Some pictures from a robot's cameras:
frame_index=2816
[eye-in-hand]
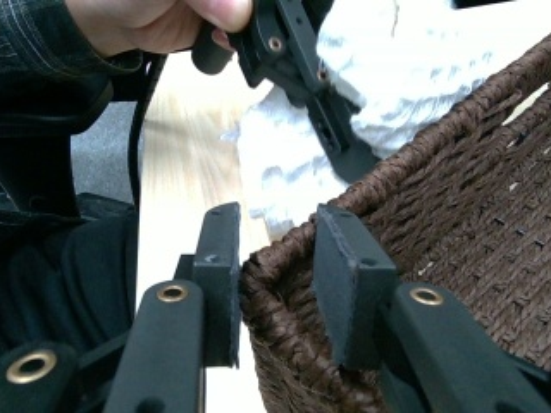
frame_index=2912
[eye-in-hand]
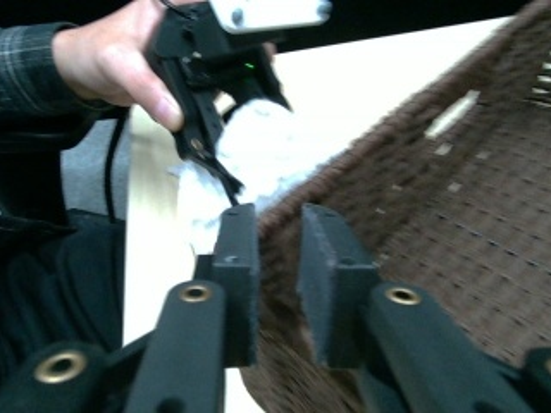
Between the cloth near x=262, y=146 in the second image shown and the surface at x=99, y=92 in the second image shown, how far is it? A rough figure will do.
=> 146 mm.
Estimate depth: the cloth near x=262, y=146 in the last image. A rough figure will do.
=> 197 mm.
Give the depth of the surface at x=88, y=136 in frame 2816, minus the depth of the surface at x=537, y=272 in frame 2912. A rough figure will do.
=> 1052 mm.
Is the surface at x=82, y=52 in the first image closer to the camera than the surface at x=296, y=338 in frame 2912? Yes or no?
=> No.
